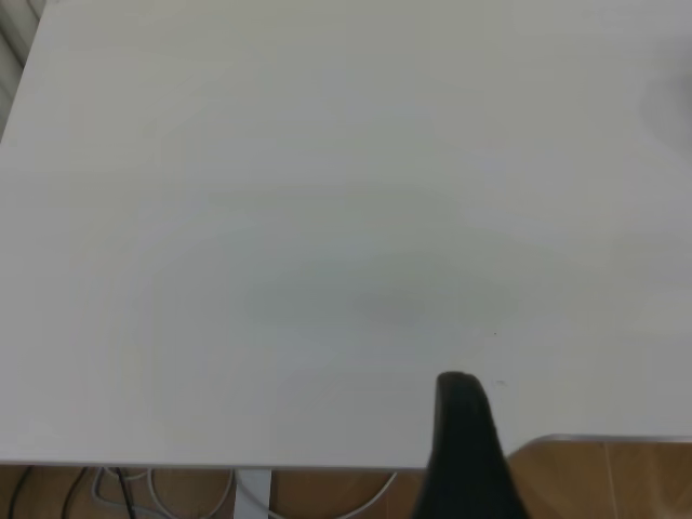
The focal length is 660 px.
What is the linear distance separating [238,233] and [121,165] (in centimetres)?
12.5

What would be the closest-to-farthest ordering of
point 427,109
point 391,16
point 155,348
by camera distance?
point 155,348, point 427,109, point 391,16

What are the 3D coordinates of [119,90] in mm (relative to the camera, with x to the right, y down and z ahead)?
(-213, -162, 610)

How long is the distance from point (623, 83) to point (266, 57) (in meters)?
0.326

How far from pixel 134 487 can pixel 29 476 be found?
21.1 cm

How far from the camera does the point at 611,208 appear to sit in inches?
21.43

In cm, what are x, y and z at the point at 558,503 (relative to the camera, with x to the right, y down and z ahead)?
(32.7, 37.6, 106.5)

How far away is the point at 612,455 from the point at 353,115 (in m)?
0.797

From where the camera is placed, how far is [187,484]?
47.84 inches

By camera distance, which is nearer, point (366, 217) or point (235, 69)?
point (366, 217)

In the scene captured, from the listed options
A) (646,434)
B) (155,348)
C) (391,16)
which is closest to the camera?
(646,434)

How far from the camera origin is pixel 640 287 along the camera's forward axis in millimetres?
513

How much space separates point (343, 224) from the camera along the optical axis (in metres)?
0.543

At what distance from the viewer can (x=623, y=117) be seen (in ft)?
1.918

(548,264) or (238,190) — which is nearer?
(548,264)

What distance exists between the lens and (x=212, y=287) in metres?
0.521

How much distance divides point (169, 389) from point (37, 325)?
0.387 feet

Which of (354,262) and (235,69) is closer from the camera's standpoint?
(354,262)

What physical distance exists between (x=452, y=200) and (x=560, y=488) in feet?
2.337

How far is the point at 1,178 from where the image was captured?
570 millimetres

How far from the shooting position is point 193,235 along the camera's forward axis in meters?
0.541

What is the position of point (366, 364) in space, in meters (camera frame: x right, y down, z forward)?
(0.009, 0.072, 0.490)

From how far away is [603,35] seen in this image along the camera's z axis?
627mm
